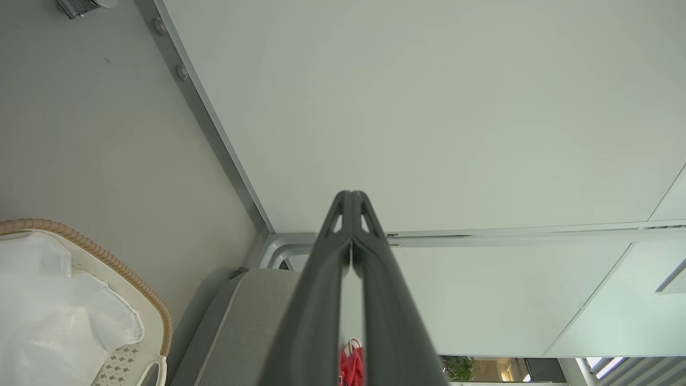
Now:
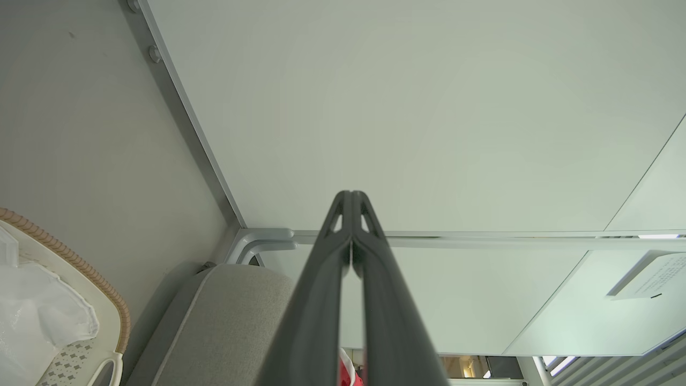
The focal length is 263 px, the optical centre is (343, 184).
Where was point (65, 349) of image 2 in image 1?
[114, 353]
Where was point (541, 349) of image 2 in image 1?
[584, 350]
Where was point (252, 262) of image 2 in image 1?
[282, 267]
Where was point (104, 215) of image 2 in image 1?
[144, 226]
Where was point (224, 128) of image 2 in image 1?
[250, 138]
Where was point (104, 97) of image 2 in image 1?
[139, 117]
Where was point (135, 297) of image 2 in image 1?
[175, 303]
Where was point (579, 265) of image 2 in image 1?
[622, 259]
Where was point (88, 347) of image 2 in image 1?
[135, 351]
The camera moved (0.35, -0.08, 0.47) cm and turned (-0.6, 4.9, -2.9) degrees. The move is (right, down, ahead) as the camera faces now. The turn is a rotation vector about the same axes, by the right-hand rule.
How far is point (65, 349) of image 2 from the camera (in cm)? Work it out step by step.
In image 1: (114, 353)
Lens distortion: too large to triangulate
Estimated depth ≈ 33.9 cm
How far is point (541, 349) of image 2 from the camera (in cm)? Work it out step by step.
In image 1: (584, 350)
Lens distortion: too large to triangulate
Estimated depth ≈ 117.8 cm
